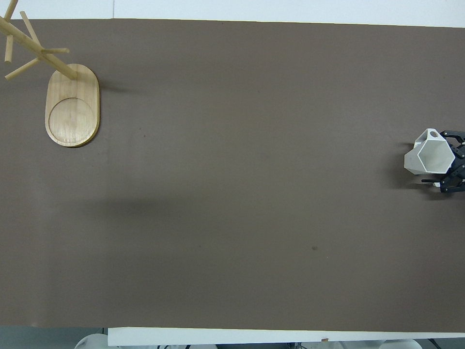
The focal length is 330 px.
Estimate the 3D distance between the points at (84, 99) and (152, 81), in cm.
18.0
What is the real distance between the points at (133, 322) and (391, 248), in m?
0.67
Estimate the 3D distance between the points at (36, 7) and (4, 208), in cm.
54.2
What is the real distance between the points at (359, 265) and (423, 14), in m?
0.69
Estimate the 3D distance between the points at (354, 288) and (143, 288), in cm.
52.9
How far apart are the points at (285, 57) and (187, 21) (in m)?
0.28
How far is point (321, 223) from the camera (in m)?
0.84
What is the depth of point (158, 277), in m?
0.83
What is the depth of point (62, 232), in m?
0.83
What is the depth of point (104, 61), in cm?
87.7
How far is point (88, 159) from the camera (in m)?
0.85
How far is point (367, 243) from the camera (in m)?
0.84
